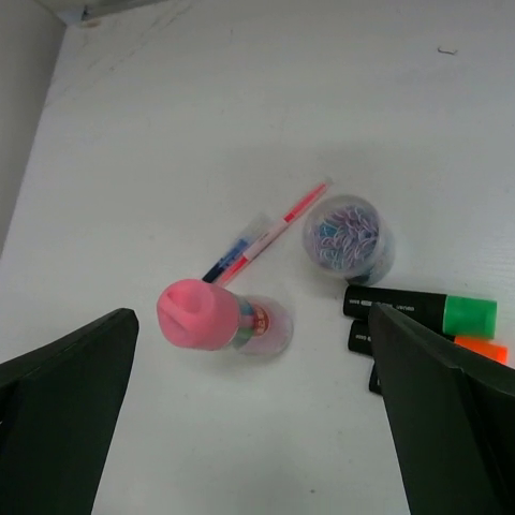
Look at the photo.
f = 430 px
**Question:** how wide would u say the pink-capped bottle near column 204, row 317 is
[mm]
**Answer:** 36mm

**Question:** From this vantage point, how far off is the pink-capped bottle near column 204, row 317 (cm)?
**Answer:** 24.3cm

